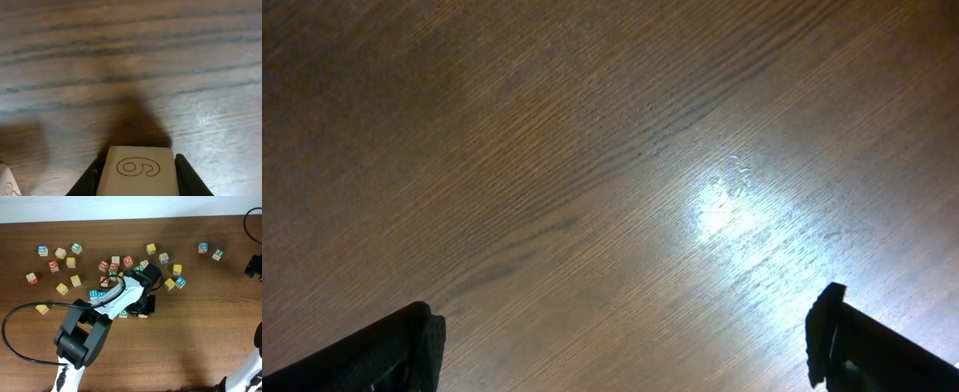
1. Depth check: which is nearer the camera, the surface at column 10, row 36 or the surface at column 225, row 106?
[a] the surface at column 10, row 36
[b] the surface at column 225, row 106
a
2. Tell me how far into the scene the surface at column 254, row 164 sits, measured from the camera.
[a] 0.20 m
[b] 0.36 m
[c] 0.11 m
c
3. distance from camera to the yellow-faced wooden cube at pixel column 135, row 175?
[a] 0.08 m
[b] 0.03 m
a
